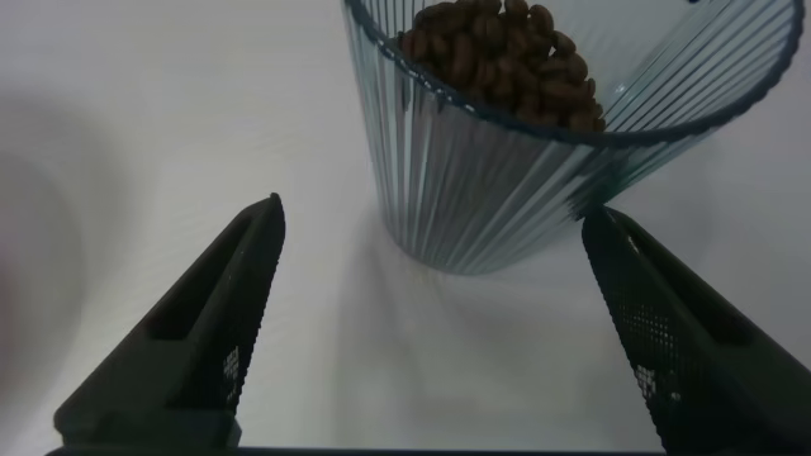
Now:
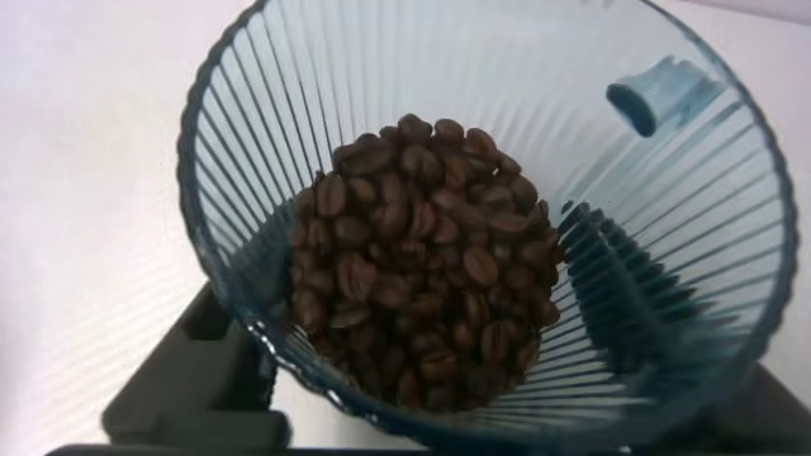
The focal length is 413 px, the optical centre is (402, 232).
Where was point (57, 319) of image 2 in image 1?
[166, 162]
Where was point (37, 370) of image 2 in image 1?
[153, 198]
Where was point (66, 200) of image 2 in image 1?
[170, 68]
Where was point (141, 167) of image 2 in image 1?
[231, 46]
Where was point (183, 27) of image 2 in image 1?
out of view
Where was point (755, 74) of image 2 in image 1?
out of view
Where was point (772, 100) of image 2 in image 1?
out of view
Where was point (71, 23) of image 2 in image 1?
out of view
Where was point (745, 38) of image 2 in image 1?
out of view
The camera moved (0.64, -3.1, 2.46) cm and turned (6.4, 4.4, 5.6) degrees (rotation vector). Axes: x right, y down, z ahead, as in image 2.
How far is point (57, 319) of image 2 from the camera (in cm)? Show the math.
In image 1: (166, 162)
Lens distortion: small
With the camera's turn undone = (166, 162) rotated by (-6.4, -4.4, -5.6) degrees = (121, 232)
Parallax in y = 232 − 319 = -87 px
Pixels from centre = 232 − 232 = 0 px
Depth = (focal length × move down − pixels from centre × move ahead) ÷ parallax = (413 × (-3.1) − 0 × 2.46) ÷ (-87) = (-1280.3 − 0) ÷ (-87) = -1280.3 ÷ (-87) = 14.7 cm
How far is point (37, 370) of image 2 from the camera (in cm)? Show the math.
In image 1: (153, 198)
Lens distortion: small
With the camera's turn undone = (153, 198) rotated by (-6.4, -4.4, -5.6) degrees = (108, 271)
Parallax in y = 271 − 370 = -99 px
Pixels from centre = 271 − 232 = 39 px
Depth = (focal length × move down − pixels from centre × move ahead) ÷ parallax = (413 × (-3.1) − 39 × 2.46) ÷ (-99) = (-1280.3 − 95.94) ÷ (-99) = -1376.24 ÷ (-99) = 13.9 cm
